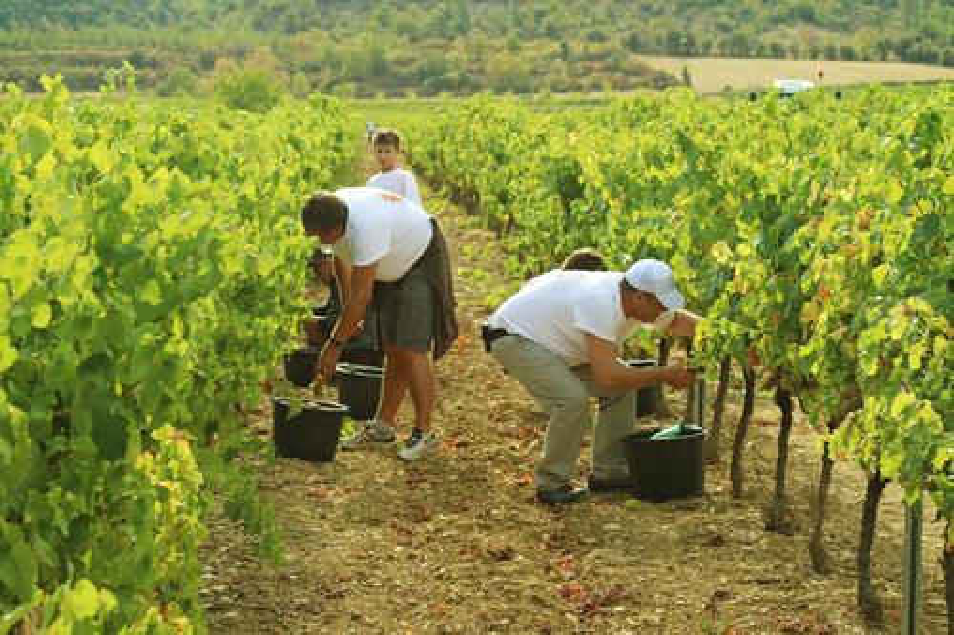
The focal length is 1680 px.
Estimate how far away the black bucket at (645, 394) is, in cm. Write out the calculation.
Edge pixels: (642, 359), (651, 414)
Physical size: about 34.5 cm
Size in pixels = sqrt((651 - 642)^2 + (414 - 359)^2) = 56 px
Depth = focal length * physical size / size in pixels = 1680 * 34.5 / 56 = 1035.0 cm
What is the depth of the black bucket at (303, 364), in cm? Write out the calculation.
Edge pixels: (302, 347), (302, 387)
Physical size: about 26.1 cm
Size in pixels = 387 - 347 = 40 px
Depth = focal length * physical size / size in pixels = 1680 * 26.1 / 40 = 1096.2 cm
